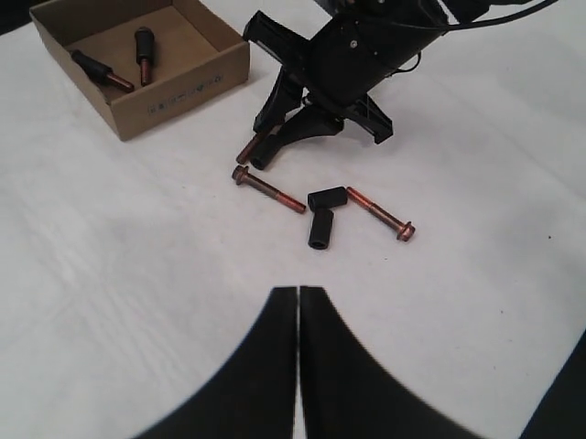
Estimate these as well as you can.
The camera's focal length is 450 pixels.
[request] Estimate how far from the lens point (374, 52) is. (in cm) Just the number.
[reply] 33.5
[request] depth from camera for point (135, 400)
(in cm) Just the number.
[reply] 31.9
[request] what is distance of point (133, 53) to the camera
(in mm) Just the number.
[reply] 477
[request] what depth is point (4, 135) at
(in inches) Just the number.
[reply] 16.2
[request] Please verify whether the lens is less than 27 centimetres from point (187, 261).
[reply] No.
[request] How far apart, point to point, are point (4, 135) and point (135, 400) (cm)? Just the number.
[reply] 26.4
